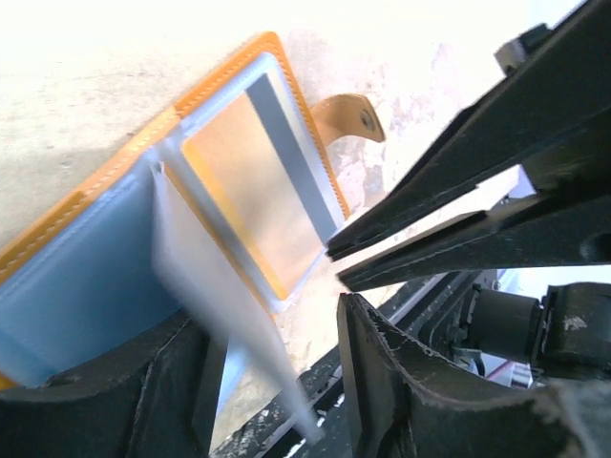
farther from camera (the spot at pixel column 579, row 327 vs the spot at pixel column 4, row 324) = spot at pixel column 579, row 327
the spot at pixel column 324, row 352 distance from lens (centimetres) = 23.6
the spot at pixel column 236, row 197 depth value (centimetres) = 16.4
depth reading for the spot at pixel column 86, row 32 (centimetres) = 11.6
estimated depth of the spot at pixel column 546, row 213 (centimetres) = 10.0
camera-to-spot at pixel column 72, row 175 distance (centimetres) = 11.8
